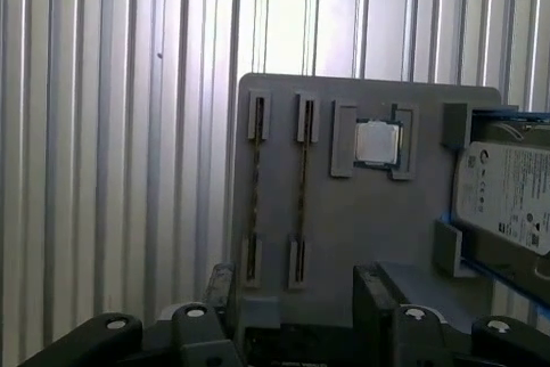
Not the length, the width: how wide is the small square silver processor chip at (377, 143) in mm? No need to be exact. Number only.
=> 32
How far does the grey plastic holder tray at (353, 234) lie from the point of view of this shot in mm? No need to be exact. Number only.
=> 353
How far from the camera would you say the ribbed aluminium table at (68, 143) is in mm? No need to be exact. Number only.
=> 348
